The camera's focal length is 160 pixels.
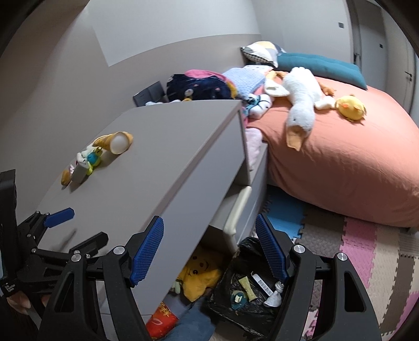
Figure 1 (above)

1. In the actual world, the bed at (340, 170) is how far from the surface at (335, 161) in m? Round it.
0.06
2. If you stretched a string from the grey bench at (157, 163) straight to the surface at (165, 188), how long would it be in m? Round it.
0.06
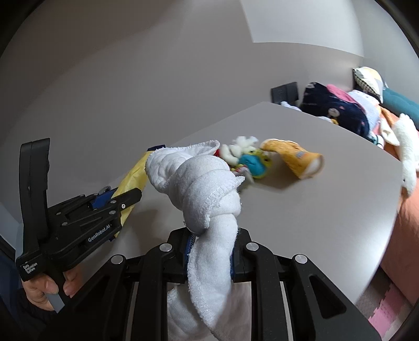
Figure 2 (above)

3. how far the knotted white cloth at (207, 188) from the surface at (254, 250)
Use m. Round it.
0.04
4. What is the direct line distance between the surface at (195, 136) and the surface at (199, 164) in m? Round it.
0.34
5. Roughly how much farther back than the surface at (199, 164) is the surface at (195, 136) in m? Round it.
0.33
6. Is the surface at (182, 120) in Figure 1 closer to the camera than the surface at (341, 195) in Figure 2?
no
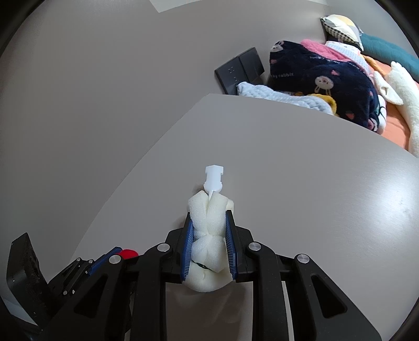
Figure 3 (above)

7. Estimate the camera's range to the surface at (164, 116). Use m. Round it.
0.29
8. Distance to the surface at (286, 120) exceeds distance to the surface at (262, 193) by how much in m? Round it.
0.04
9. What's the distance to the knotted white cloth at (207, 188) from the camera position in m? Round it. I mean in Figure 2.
0.08
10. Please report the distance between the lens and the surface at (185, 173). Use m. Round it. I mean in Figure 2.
0.10
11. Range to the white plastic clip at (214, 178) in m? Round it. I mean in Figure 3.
0.15
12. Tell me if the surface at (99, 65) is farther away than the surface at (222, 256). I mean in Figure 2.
yes
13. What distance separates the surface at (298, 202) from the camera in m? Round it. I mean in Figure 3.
0.13
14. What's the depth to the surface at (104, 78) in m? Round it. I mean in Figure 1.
0.44
